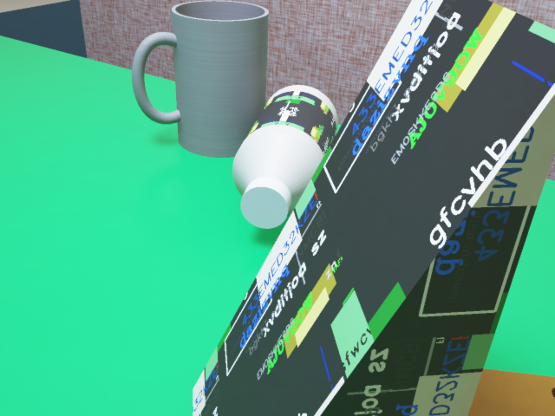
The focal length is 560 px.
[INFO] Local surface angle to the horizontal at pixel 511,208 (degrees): 90
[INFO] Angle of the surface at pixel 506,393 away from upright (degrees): 90
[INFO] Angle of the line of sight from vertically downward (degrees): 59
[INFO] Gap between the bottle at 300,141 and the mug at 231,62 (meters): 0.006
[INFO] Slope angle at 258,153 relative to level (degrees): 42
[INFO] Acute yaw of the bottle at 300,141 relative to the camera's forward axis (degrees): 9
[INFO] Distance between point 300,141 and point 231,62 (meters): 0.111
